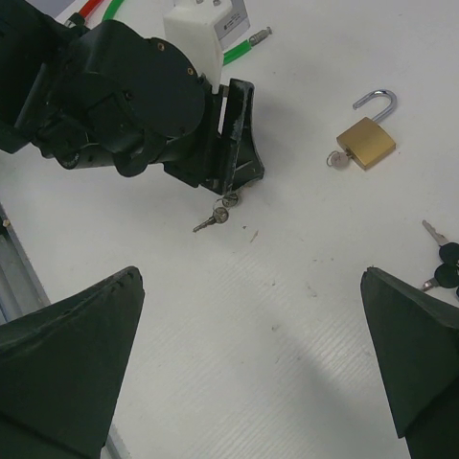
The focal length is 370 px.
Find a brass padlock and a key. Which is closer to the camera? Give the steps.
Brass padlock: pixel (366, 143), depth ≈ 38.1 cm
Key: pixel (451, 252), depth ≈ 32.8 cm
Compare the depths: 32.8 < 38.1
Answer: key
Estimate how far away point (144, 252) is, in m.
0.43
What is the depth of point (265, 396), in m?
0.34
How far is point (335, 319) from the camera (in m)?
0.34
